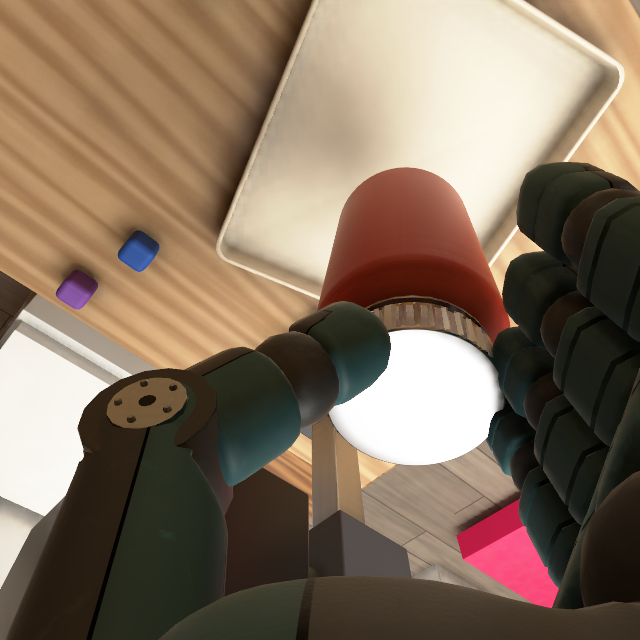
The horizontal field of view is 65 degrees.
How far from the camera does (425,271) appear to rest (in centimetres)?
19.5

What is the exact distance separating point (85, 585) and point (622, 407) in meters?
0.110

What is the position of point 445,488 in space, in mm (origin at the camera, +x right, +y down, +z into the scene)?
(463, 622, 1850)

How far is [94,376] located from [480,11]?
2.652ft

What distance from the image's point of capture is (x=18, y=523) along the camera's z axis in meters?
1.087

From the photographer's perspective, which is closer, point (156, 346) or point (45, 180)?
point (45, 180)

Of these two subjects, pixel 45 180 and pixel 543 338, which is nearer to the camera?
pixel 543 338

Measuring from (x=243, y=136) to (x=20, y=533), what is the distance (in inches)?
42.52

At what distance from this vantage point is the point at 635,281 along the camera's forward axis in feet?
0.335

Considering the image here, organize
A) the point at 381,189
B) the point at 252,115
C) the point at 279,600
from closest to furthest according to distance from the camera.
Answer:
the point at 279,600
the point at 381,189
the point at 252,115

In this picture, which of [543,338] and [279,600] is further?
[543,338]

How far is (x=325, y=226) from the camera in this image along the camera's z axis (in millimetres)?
435

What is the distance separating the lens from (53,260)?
1.478ft

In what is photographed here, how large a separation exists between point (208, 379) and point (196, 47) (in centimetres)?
32.3

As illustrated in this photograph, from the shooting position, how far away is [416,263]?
0.196m

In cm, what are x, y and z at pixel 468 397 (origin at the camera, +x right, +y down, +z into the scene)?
(5.4, 2.8, 18.3)

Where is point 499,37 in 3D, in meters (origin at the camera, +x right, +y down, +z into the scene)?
(0.129, -0.203, 0.360)

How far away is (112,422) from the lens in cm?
11.1

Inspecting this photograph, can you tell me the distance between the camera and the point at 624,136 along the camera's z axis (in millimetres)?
402

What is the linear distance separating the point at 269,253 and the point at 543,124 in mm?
246

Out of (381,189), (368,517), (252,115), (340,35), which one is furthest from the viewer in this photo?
(368,517)

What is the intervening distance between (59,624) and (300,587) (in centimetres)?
5.5

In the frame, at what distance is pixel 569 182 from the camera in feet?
0.431
